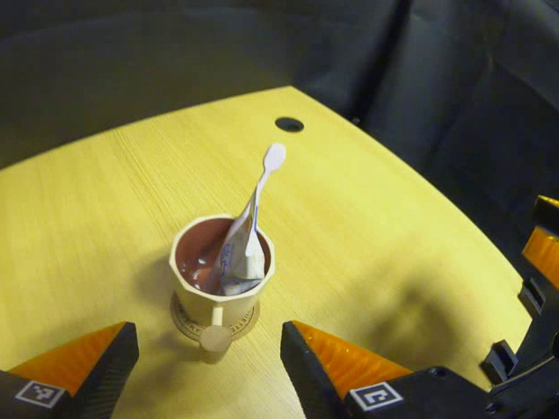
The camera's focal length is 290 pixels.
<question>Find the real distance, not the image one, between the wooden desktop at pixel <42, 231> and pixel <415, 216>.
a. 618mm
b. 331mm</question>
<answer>a.</answer>
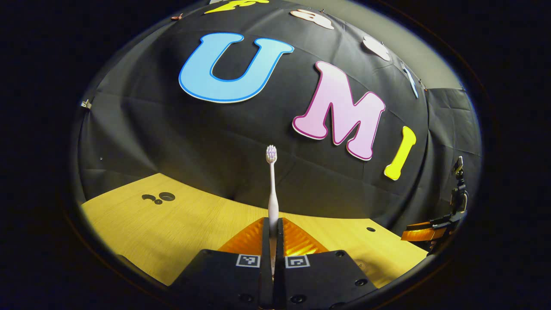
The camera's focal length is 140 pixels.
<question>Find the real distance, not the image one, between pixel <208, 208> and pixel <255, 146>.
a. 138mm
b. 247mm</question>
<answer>b.</answer>
